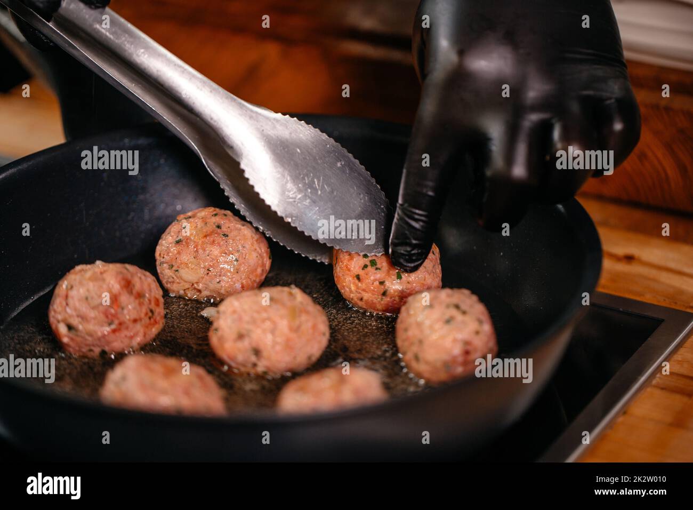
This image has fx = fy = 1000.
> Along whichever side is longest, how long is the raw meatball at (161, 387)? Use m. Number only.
0.048
